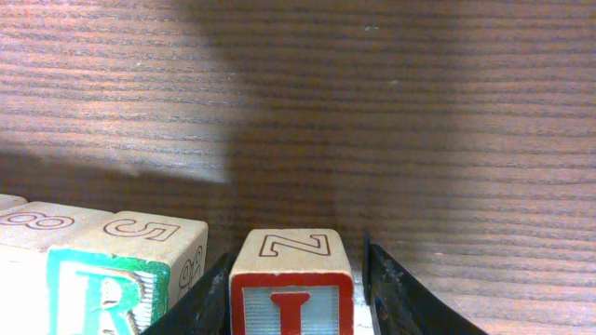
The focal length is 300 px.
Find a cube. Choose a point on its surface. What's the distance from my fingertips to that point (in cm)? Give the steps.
Where the fingertips would meet: at (294, 277), depth: about 9.5 cm
Cube: at (291, 275), depth: about 7.3 cm
Forward = object depth - fingertip depth = 7.3 - 9.5 = -2.2 cm
Right of the fingertips: about -0.1 cm
Down from the fingertips: about -0.8 cm
Total distance = sqrt(forward^2 + right^2 + down^2) = sqrt((-2.2)^2 + (-0.1)^2 + (-0.8)^2) = 2.3 cm
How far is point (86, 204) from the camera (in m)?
0.101
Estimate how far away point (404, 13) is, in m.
0.091
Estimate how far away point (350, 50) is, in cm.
9.3
